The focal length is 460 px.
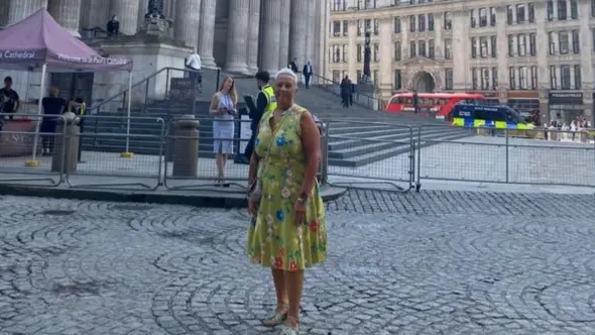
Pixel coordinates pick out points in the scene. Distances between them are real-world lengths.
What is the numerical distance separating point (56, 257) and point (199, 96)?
13.9 metres

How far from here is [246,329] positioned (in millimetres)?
3385

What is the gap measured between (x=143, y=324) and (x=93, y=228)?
3459mm

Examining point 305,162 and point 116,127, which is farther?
point 116,127

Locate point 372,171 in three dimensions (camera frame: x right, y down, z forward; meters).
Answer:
(2.12, 0.10, 12.98)

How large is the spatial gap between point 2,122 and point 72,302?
329 inches

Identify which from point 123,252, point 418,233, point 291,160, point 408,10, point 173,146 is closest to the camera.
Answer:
point 291,160

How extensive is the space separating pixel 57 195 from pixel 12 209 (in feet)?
3.87

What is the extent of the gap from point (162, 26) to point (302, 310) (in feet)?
55.3

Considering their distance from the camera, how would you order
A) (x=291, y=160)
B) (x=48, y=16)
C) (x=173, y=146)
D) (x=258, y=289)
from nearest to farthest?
(x=291, y=160) < (x=258, y=289) < (x=173, y=146) < (x=48, y=16)

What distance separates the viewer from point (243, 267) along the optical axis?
16.1 feet

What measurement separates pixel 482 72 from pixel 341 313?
222ft

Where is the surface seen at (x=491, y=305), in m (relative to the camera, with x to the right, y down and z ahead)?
(1.70, 1.20, 4.04)

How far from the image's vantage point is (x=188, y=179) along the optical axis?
957cm

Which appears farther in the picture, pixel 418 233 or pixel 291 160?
pixel 418 233

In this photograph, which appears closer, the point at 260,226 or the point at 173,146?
the point at 260,226

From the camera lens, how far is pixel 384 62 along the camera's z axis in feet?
239

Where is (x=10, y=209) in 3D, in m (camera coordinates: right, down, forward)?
(-4.70, 0.68, 7.45)

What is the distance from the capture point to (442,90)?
67612 millimetres

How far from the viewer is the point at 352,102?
1264 inches

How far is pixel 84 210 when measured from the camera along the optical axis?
25.1 feet

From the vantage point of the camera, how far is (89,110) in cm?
1700

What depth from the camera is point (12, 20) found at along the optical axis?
18106mm
